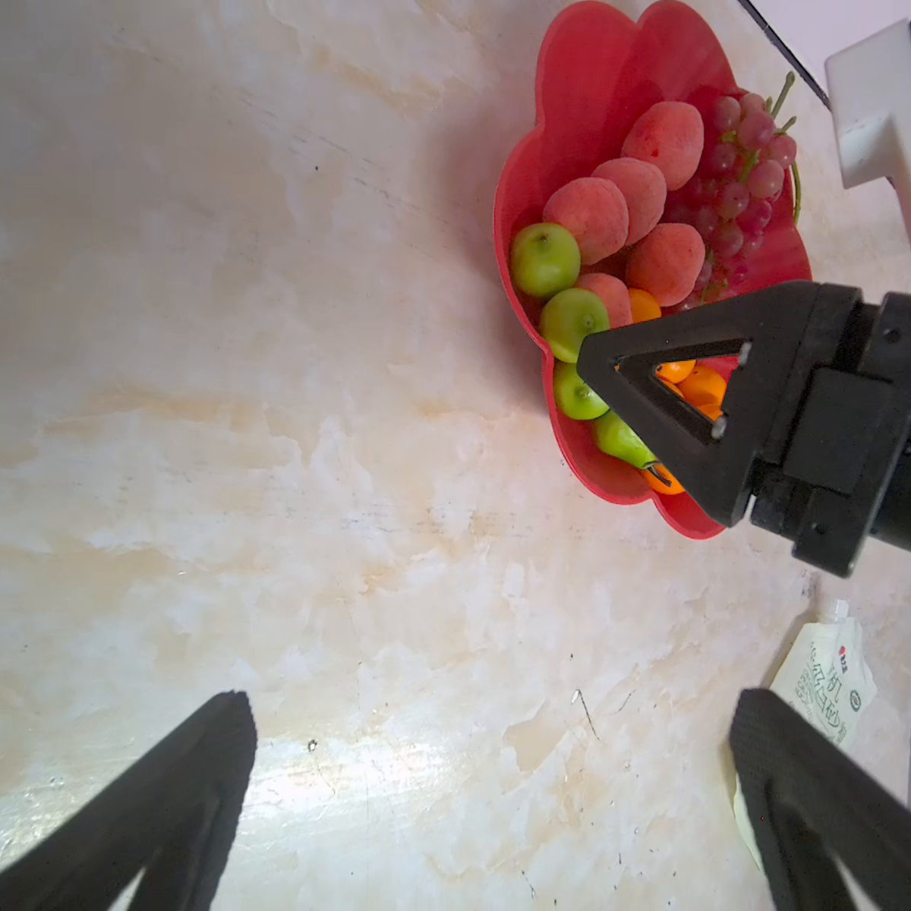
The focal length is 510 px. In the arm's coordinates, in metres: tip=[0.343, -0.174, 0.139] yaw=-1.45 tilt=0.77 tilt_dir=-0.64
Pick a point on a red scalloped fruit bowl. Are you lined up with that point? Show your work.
Red scalloped fruit bowl: at (587, 70)
Where the gripper would land, going straight down: (300, 592)
Gap right in the image ≈ 0.117 m
Gap up in the image ≈ 0.222 m
Image right, in the arm's axes = (cos(yaw), sin(yaw)) = (cos(-1.45), sin(-1.45)) = (0.121, -0.993)
Image up, in the arm's axes = (-sin(yaw), cos(yaw)) = (0.993, 0.121)
Move = gap right * image right + gap up * image up = 0.117 * (0.121, -0.993) + 0.222 * (0.993, 0.121) = (0.235, -0.089) m
Goal = tip + move = (0.343, -0.174) + (0.235, -0.089) = (0.578, -0.263) m
Distance to move = sqrt(0.235^2 + (-0.089)^2) = 0.251 m
Lined up (within 0.02 m)? 0.251 >= 0.02, so no
